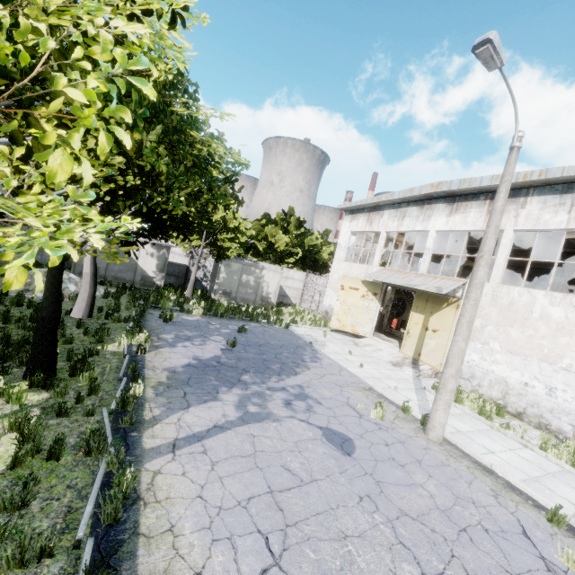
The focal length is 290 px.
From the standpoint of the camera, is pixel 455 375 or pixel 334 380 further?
pixel 334 380

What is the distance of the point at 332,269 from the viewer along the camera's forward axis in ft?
83.4

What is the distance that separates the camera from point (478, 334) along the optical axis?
13.9 m

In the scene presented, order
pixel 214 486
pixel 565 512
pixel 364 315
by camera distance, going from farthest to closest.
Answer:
pixel 364 315 → pixel 565 512 → pixel 214 486

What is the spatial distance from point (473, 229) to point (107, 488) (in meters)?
17.4

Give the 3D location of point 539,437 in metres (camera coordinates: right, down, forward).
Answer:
(8.62, 5.15, 9.84)

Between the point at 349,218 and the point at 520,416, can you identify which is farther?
the point at 349,218

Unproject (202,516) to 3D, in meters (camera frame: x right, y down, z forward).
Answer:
(-1.28, 3.45, 4.33)

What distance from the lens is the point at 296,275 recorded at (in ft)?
96.3

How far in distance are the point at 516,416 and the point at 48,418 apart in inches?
623

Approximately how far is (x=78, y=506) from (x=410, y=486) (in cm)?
604

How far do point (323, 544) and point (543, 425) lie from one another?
1173 cm

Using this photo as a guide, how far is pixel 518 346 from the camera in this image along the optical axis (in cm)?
1234

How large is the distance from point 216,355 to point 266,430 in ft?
15.7

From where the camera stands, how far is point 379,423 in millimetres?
8516

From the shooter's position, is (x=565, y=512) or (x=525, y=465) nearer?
(x=565, y=512)

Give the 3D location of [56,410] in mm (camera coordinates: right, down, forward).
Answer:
(-4734, 2509, 5883)

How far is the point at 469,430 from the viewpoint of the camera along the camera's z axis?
9641 mm

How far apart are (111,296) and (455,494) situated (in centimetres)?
1670

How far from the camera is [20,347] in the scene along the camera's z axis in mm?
7562

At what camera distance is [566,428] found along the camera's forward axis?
418 inches

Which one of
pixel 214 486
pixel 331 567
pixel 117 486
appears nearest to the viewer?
pixel 331 567

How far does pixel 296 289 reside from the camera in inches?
1164
